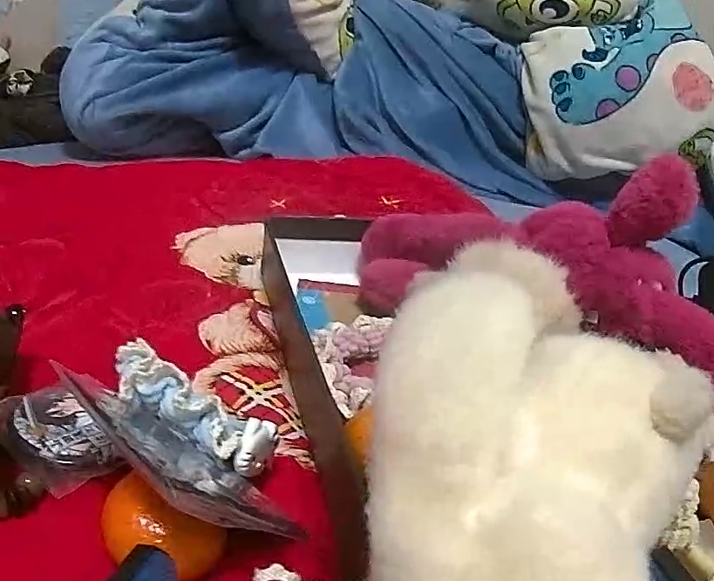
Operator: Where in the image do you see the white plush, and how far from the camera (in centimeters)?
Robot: (513, 544), 7 cm
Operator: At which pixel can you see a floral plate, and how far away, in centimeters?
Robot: No floral plate in this image
